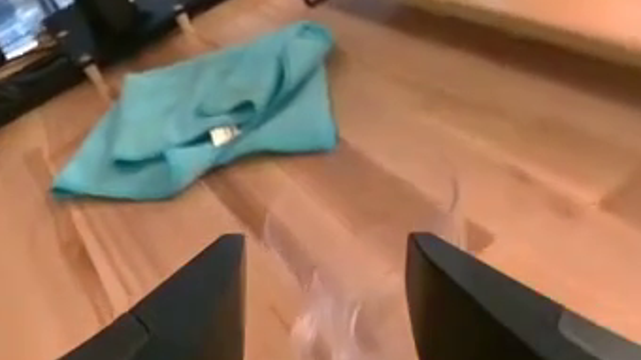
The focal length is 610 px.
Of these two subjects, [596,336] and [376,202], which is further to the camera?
[376,202]

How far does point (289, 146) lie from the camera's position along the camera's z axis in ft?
1.346

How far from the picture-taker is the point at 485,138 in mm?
366

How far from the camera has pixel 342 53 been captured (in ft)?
1.622

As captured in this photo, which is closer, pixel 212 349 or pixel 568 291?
pixel 212 349

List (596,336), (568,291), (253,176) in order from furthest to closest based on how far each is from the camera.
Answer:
(253,176) → (568,291) → (596,336)

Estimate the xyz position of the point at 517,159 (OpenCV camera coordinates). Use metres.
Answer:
(0.107, -0.012, 0.346)

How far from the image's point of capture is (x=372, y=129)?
0.404m

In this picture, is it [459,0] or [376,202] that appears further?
[459,0]

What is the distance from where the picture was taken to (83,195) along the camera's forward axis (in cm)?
44.7

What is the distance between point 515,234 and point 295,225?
0.121 meters

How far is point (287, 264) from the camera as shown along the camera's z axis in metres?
0.335

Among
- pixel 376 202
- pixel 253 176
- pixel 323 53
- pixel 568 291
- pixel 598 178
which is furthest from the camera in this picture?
pixel 323 53

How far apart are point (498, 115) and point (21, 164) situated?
39.4cm

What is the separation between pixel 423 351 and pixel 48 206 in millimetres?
418

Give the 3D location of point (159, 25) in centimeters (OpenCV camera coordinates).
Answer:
(-16.6, -15.9, 61.5)

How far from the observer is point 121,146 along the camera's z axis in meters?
0.453

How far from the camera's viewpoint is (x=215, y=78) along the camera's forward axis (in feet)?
1.612

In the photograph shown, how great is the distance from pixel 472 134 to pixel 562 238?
0.313ft

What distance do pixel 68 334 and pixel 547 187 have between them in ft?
0.899

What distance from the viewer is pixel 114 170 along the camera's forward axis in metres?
0.443

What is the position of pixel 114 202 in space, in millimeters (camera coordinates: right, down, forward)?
(-148, 16, 431)
